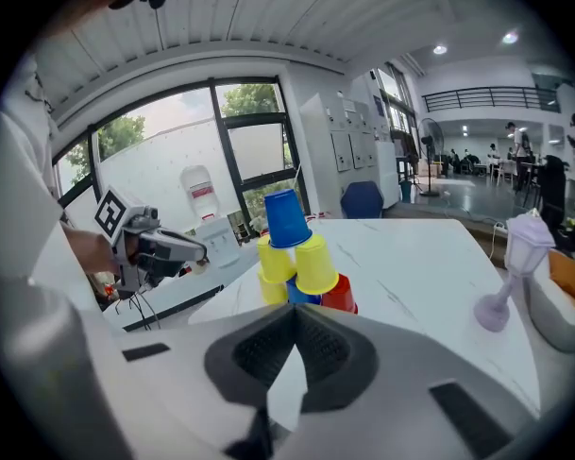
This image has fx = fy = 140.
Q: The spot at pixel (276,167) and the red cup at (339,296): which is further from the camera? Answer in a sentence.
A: That would be the spot at pixel (276,167).
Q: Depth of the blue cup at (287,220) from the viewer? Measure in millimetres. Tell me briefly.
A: About 194 millimeters from the camera.
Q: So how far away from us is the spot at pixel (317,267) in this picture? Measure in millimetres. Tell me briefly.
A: 194 millimeters from the camera.
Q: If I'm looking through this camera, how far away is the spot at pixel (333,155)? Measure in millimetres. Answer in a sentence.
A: I'd estimate 1377 millimeters.
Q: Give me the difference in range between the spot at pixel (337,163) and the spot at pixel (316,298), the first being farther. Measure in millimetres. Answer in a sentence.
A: My estimate is 1179 millimeters.
